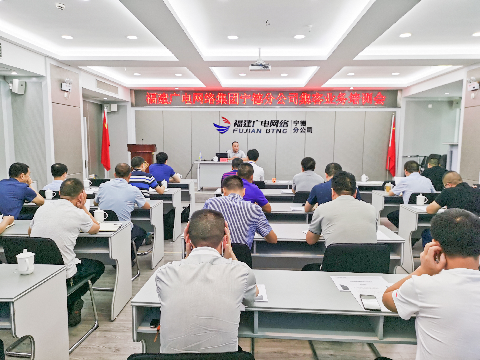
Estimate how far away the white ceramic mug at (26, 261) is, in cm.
219.2
